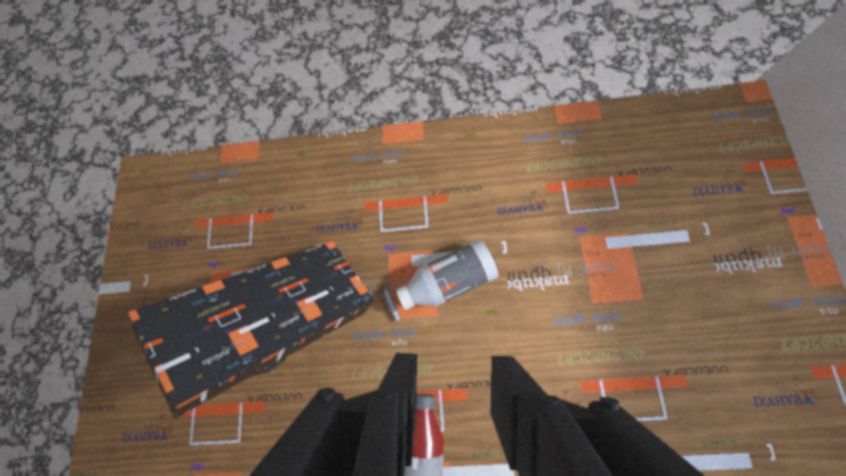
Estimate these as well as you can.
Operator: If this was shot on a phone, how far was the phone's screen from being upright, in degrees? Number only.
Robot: 74
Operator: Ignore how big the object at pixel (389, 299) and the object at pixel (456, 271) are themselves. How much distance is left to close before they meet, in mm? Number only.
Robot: 14
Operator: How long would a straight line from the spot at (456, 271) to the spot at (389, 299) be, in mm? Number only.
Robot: 109
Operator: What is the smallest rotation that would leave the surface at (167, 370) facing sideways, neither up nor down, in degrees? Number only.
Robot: 50
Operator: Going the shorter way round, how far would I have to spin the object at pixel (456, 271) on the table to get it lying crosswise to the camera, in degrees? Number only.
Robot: 25
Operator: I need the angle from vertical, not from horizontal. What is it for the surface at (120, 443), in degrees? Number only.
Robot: 90
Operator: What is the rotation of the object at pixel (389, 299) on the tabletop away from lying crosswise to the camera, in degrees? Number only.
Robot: 65
